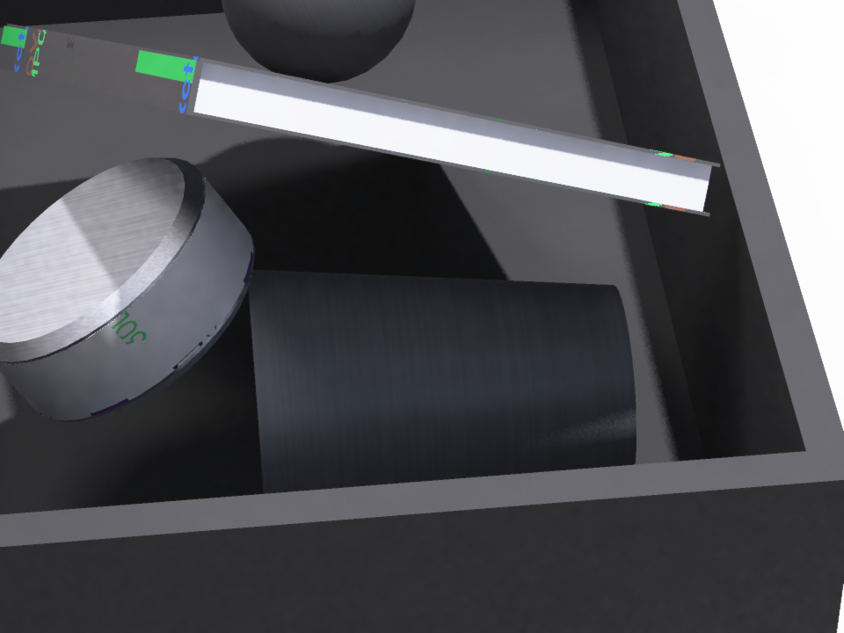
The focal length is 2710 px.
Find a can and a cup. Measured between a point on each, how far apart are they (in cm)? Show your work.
Can: pixel (120, 289), depth ≈ 78.4 cm
Cup: pixel (436, 378), depth ≈ 80.3 cm
Gap across the image ≈ 9.5 cm
Depth gap = 80.3 - 78.4 = 1.9 cm
Straight-line distance = sqrt(gap across the image^2 + depth gap^2) = sqrt(9.5^2 + 1.9^2) = 9.7 cm
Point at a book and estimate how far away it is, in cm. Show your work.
Location: (359, 119)
Opposite edges: (351, 146), (362, 91)
Size in the image = sqrt((362 - 351)^2 + (146 - 91)^2) = 56 px
True size ≈ 1.5 cm
Depth = focal length * true size / size in the image = 2710 * 1.5 / 56 = 72.6 cm
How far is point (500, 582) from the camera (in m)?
0.724
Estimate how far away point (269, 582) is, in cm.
71.6
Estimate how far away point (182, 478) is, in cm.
87.7
